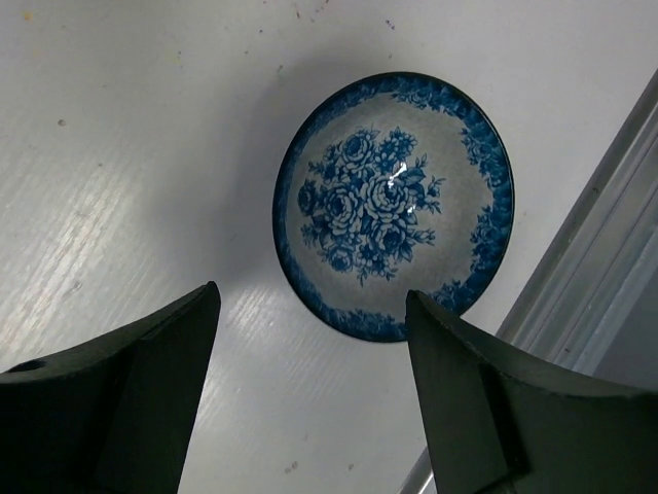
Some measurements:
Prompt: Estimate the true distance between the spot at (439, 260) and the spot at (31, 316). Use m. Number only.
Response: 0.204

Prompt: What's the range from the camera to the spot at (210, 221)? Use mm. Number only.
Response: 205

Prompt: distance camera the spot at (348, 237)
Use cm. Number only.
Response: 21.9

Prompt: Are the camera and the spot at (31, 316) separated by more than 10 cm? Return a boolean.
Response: True

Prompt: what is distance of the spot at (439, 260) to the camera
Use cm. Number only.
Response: 21.9

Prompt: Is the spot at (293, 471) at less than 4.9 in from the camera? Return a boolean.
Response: False

